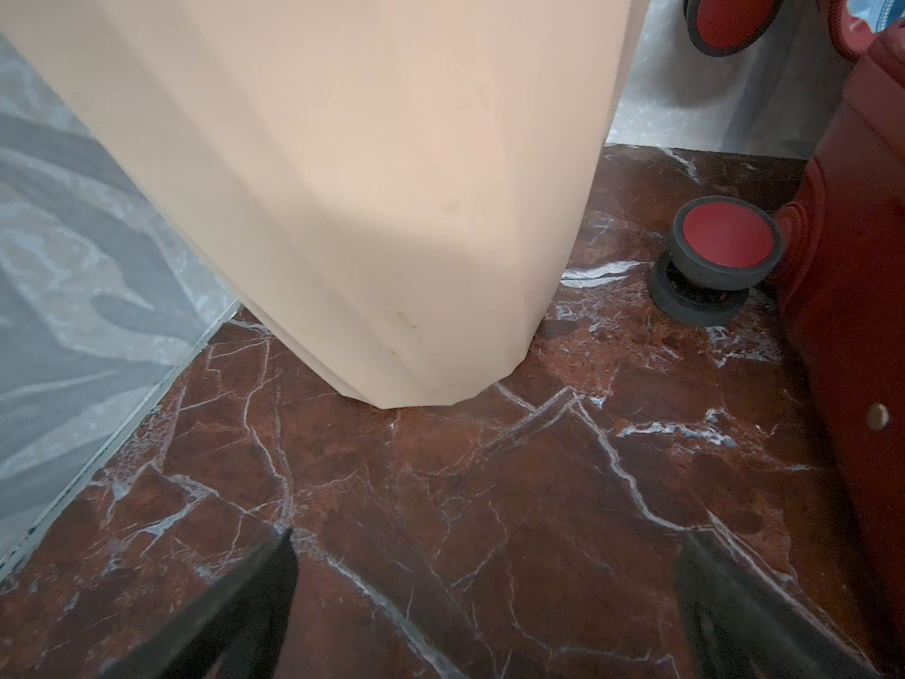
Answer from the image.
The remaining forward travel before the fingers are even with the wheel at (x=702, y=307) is 14.3 cm.
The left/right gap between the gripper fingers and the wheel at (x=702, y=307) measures 12.8 cm to the right.
